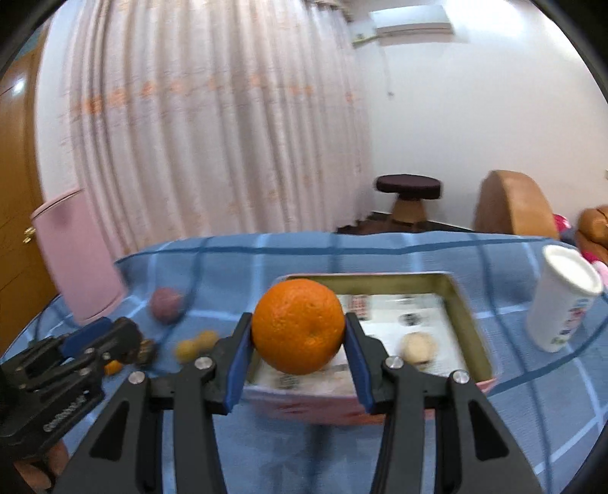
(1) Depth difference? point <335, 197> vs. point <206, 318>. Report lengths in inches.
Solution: approximately 66.9 in
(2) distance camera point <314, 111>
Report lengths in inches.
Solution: approximately 59.4 in
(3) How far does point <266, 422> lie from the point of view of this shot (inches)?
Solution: approximately 6.2 in
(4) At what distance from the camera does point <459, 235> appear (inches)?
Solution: approximately 10.7 in
